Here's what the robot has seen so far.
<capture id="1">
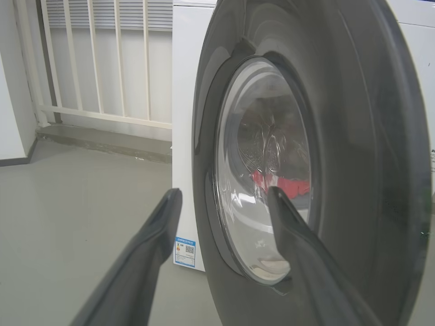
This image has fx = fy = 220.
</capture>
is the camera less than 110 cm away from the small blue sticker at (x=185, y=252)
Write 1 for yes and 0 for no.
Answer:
1
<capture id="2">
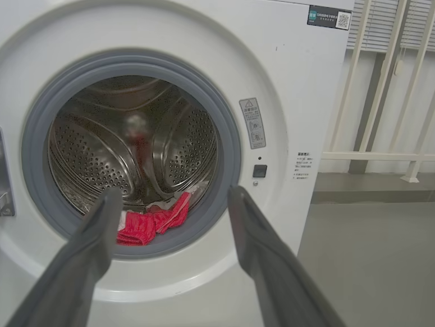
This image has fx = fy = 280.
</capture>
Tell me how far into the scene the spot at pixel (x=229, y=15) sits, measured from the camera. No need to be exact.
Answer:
34 cm
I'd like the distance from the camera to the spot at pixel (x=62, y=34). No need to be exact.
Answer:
30 cm
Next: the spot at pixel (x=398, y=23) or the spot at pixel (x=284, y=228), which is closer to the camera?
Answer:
the spot at pixel (x=284, y=228)
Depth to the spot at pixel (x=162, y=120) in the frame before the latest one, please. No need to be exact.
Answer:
128 cm
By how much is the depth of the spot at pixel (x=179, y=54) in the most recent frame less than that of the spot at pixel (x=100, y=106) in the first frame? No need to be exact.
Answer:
95 cm
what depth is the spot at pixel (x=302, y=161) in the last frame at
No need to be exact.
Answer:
45 cm
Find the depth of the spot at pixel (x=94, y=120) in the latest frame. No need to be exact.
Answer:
66 cm
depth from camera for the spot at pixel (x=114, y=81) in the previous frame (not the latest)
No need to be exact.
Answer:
123 cm
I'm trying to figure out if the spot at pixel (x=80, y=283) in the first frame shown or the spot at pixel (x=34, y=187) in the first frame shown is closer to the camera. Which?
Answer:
the spot at pixel (x=80, y=283) in the first frame shown
